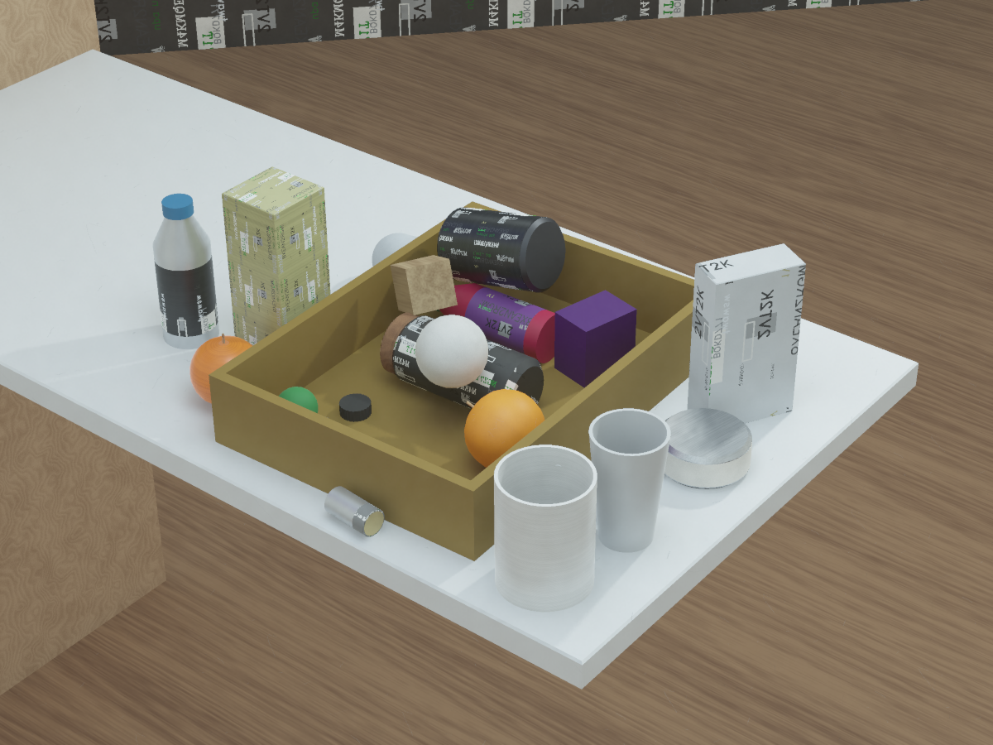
### Quick one: depth of the cup near (628, 475)?
168 cm

### If I'm looking through this camera, how far away is the bottle near (506, 320)?
196 cm

### Figure out whether pixel (692, 271) or pixel (230, 498) is nearer the camera.
pixel (230, 498)

### What is the distance between the can near (707, 449) and the bottle near (506, 320), measured point to point?
27 cm

